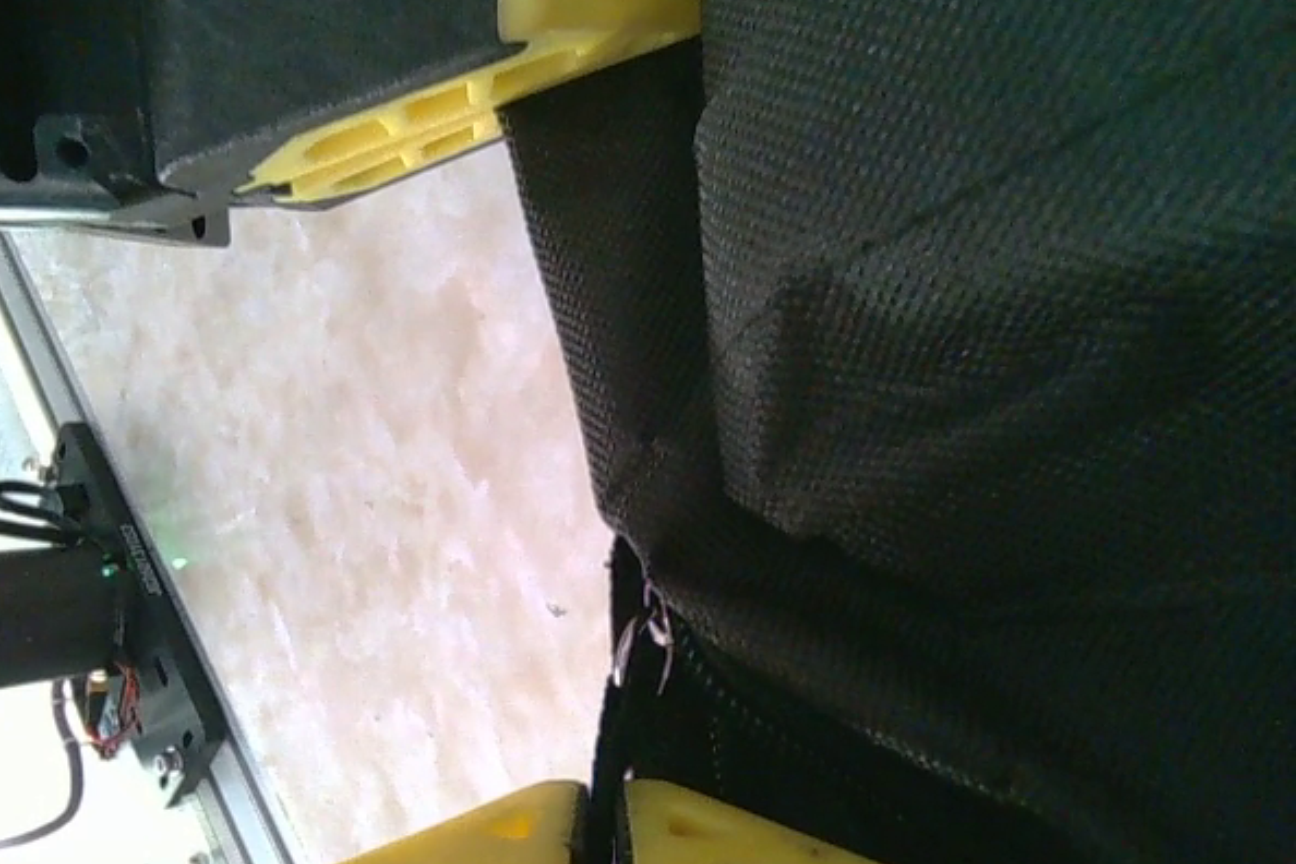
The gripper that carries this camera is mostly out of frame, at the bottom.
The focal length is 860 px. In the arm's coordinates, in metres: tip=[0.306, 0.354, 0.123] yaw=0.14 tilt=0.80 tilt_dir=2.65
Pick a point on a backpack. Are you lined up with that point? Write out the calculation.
Backpack: at (991, 295)
Spot straight below the gripper: (938, 662)
Offset right in the image ≈ 0.044 m
Offset up in the image ≈ 0.048 m
Image right, in the arm's axes = (cos(yaw), sin(yaw)) = (cos(0.14), sin(0.14)) = (0.990, 0.140)
Image up, in the arm's axes = (-sin(yaw), cos(yaw)) = (-0.140, 0.990)
Move = offset right × image right + offset up × image up = 0.044 × (0.990, 0.140) + 0.048 × (-0.140, 0.990) = (0.037, 0.054) m
Goal = tip + move = (0.306, 0.354) + (0.037, 0.054) = (0.343, 0.408) m
Distance to move = √(0.037² + 0.054²) = 0.065 m
Lined up (within 0.02 m)? 0.065 ≥ 0.02, so no
